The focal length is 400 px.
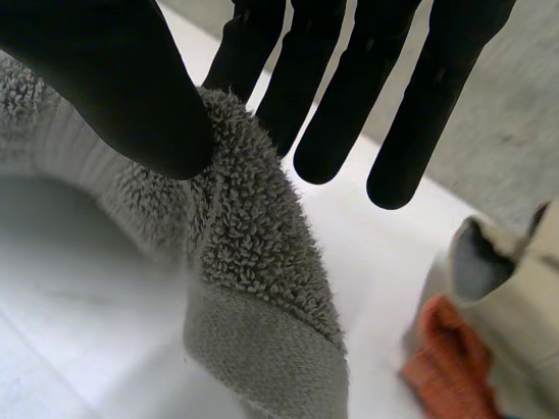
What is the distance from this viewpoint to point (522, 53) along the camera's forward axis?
1.663 feet

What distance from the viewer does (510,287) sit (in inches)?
7.96

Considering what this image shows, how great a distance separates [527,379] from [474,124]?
0.431m

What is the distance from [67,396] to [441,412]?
0.712 ft

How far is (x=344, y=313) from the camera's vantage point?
0.313 m

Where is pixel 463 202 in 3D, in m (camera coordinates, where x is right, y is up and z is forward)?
(0.273, 0.011, 0.605)

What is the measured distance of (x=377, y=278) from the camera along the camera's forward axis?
14.28 inches

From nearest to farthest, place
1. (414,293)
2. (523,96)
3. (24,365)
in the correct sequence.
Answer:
(24,365), (414,293), (523,96)

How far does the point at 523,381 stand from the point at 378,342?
0.341ft

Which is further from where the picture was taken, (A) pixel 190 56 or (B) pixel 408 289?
(A) pixel 190 56

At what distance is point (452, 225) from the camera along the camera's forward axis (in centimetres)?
51.7

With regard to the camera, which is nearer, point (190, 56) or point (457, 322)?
point (457, 322)

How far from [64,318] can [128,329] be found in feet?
0.113

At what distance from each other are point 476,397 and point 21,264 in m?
0.282

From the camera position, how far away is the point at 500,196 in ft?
1.914

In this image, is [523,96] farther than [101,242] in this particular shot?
Yes

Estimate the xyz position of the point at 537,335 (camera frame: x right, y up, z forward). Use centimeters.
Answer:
(12.4, -6.1, 19.8)

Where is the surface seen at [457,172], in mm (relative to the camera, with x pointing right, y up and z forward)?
(262, 54, 598)

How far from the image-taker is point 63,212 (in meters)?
0.267

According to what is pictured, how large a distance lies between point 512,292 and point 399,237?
235 mm

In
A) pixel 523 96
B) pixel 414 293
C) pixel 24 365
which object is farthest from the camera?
pixel 523 96

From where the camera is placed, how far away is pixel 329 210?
0.415 meters

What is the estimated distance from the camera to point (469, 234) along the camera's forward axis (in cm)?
34.9
